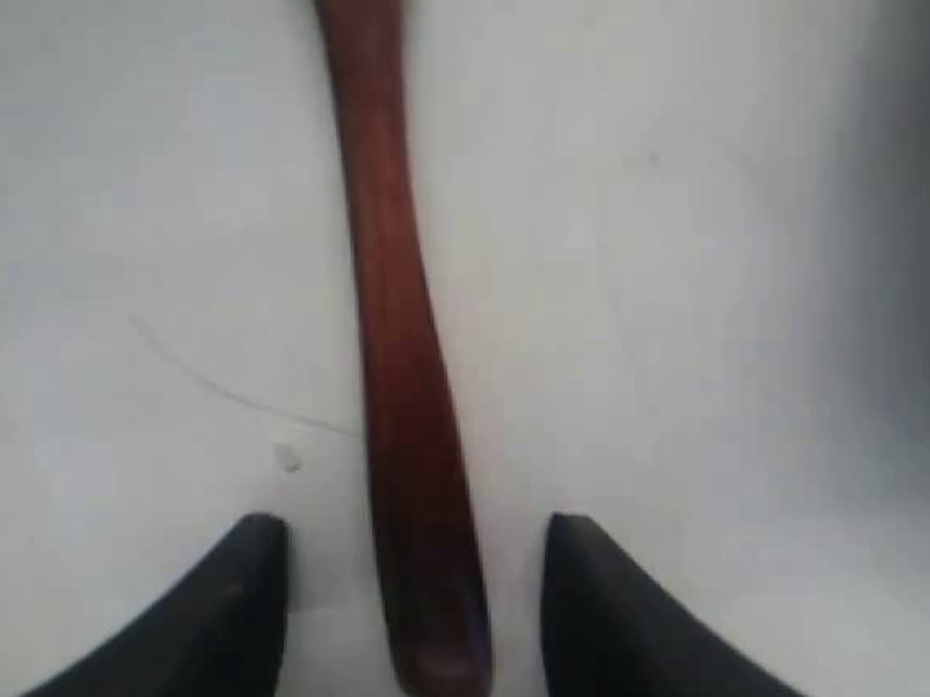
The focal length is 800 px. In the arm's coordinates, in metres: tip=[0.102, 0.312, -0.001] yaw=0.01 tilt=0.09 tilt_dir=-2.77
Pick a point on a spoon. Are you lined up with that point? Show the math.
Spoon: pixel (402, 408)
Spot straight below the gripper: (420, 573)
Gap right in the image ≈ -0.003 m
Gap up in the image ≈ 0.028 m
Image right, in the arm's axes = (cos(yaw), sin(yaw)) = (cos(0.01), sin(0.01)) = (1.000, 0.010)
Image up, in the arm's axes = (-sin(yaw), cos(yaw)) = (-0.010, 1.000)
Move = gap right × image right + gap up × image up = -0.003 × (1.000, 0.010) + 0.028 × (-0.010, 1.000) = (-0.003, 0.028) m
Target = tip + move = (0.102, 0.312) + (-0.003, 0.028) = (0.099, 0.340) m
Distance to move = √((-0.003)² + 0.028²) = 0.028 m
Lined up (within 0.02 m)? 0.028 ≥ 0.02, so no
